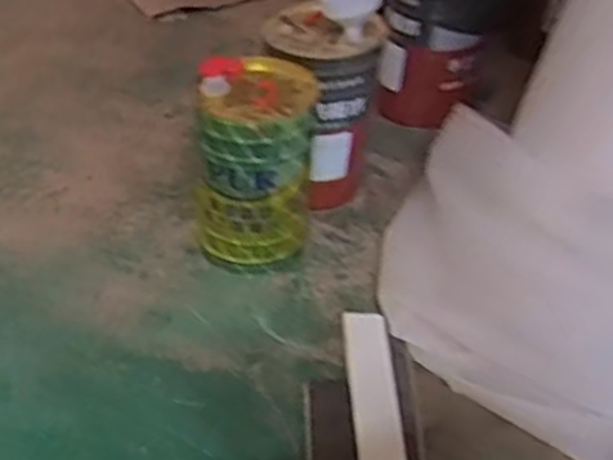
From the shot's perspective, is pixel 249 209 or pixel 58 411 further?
pixel 249 209

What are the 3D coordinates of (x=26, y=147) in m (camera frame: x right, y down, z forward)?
(-0.887, -0.267, 2.342)

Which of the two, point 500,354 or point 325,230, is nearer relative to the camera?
point 500,354

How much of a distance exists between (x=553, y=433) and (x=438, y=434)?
23.8 cm

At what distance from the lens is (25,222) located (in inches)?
81.70

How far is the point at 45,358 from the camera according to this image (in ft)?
5.437

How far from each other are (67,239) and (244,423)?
76.6 cm

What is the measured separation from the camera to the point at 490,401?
5.711 feet

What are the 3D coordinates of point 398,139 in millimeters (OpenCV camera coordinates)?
(253, -260, 2412)

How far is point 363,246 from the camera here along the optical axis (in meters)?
2.093

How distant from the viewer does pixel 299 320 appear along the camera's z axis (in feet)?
6.156

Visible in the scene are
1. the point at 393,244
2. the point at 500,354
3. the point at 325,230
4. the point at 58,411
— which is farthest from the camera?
the point at 325,230

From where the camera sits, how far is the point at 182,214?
2262mm

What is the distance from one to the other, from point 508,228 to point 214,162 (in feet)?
2.038

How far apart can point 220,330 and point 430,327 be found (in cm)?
48.3

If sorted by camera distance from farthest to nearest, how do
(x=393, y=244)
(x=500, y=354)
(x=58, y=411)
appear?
(x=393, y=244), (x=500, y=354), (x=58, y=411)

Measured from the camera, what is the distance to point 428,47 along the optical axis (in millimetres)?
2471

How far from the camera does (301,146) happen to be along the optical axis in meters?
1.812

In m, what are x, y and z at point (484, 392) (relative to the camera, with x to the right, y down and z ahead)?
(0.370, 0.354, 1.745)

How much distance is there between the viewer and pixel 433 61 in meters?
2.516

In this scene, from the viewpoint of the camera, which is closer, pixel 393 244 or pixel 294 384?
pixel 294 384

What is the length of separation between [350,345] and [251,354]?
8.91 inches

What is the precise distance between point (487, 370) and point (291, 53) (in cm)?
89.3
